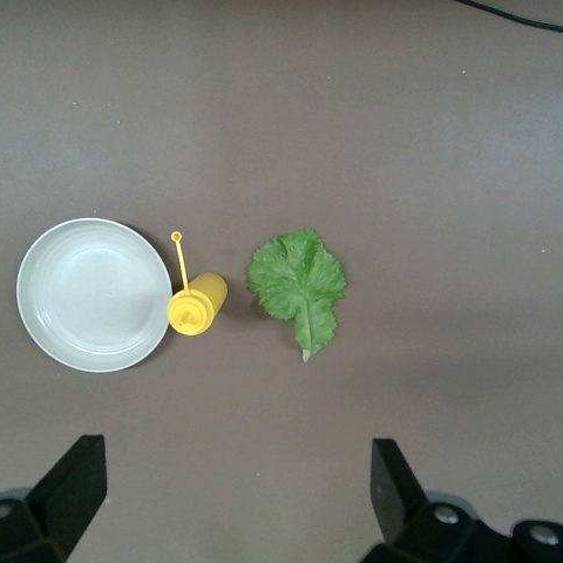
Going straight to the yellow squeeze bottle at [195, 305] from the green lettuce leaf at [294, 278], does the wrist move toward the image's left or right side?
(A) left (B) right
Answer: (A) left
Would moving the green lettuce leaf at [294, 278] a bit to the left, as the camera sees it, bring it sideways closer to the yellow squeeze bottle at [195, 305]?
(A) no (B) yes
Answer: (B) yes
